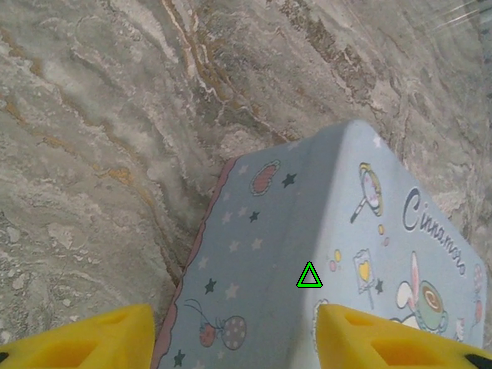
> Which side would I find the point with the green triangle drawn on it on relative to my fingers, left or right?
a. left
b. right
b.
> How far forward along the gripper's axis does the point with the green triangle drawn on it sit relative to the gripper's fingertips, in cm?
1.3 cm.
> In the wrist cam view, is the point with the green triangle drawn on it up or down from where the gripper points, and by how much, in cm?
Up by 0.6 cm.
